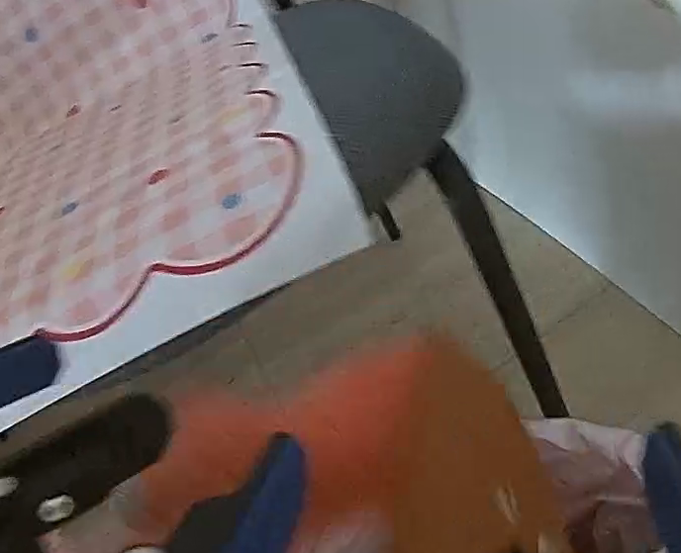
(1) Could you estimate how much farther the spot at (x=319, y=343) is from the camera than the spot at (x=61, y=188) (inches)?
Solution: 18.3
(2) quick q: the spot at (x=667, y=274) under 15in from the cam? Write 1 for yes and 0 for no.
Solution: 0
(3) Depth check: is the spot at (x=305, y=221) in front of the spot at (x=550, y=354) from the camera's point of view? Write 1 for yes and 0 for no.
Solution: 1
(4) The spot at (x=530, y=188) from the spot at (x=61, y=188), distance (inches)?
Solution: 24.7
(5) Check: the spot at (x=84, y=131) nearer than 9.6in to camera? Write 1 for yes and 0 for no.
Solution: 0
